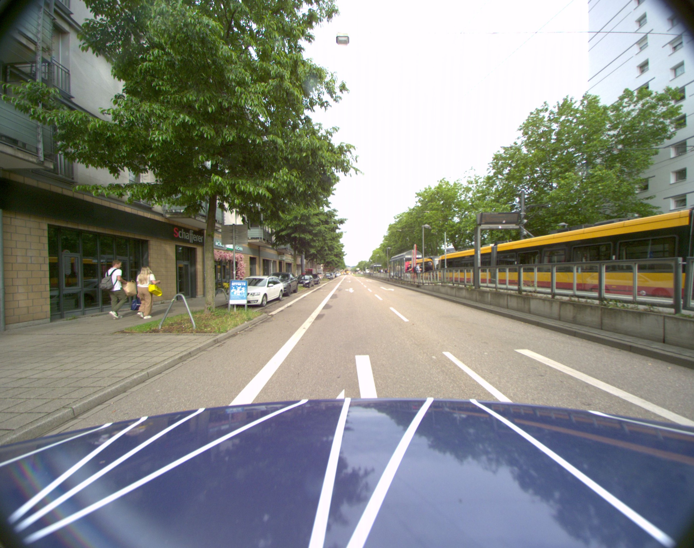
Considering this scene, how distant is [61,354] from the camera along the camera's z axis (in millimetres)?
4963

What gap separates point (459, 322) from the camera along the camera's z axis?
24.9 ft

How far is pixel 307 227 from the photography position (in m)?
20.6

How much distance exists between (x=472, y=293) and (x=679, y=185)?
34.2 metres

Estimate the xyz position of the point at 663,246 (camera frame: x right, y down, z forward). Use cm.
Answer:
(1202, -114, 929)

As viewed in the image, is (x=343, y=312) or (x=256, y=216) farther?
(x=343, y=312)

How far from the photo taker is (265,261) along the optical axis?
89.5 feet

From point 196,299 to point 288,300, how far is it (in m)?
5.28

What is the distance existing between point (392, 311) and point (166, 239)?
37.1 feet

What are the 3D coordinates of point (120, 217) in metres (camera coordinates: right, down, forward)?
(-8.79, -2.30, 9.42)

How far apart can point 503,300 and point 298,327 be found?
22.8 ft

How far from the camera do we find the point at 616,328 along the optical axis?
4.78 m

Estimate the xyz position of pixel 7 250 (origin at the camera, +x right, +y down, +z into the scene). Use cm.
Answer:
(-897, -70, 642)

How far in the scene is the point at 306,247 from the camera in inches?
900

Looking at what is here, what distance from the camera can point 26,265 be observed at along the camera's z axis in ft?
22.3

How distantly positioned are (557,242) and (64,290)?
70.0 ft

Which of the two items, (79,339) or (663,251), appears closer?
(79,339)

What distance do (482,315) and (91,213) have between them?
1390 cm

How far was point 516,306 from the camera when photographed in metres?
7.69

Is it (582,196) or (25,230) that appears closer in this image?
(25,230)

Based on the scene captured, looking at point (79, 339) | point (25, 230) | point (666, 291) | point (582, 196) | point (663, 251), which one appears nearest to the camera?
point (79, 339)

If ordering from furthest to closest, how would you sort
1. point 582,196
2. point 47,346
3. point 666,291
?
1. point 582,196
2. point 666,291
3. point 47,346

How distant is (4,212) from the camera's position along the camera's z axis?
6.28 meters
